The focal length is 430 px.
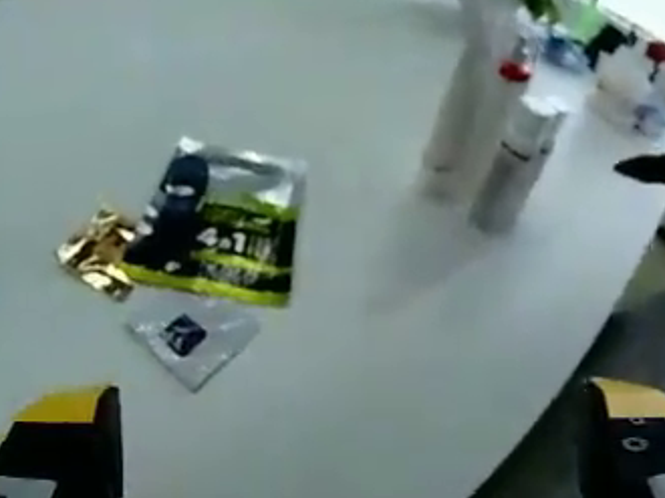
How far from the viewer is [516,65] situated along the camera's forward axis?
326 millimetres

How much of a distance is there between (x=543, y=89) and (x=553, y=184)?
1.253ft

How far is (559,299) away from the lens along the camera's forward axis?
0.323 m

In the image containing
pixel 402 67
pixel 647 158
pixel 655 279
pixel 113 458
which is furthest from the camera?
pixel 655 279

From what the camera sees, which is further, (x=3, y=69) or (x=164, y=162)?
(x=3, y=69)

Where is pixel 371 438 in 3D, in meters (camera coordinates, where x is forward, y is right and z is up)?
(0.222, 0.021, -0.106)

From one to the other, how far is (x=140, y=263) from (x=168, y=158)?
4.86 inches

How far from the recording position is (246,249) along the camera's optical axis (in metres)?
0.297

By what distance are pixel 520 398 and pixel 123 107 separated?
449 millimetres

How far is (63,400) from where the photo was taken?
93 mm

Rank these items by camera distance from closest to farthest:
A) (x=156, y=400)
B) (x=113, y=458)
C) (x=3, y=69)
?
1. (x=113, y=458)
2. (x=156, y=400)
3. (x=3, y=69)

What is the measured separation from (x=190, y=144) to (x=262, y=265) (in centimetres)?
15.7

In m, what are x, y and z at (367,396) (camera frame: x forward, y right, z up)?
(0.240, 0.020, -0.087)

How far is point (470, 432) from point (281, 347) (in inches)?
4.95

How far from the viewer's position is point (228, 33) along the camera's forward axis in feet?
1.956

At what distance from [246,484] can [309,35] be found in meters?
0.659

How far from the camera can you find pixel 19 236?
0.257 metres

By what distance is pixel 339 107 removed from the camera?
47.5cm

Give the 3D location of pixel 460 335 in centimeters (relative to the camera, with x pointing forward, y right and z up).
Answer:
(28.2, 8.8, -6.1)

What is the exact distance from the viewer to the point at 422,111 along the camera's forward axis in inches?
20.28

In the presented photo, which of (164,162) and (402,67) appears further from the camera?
(402,67)

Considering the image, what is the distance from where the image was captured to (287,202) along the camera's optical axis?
1.120 ft

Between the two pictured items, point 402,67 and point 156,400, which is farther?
point 402,67
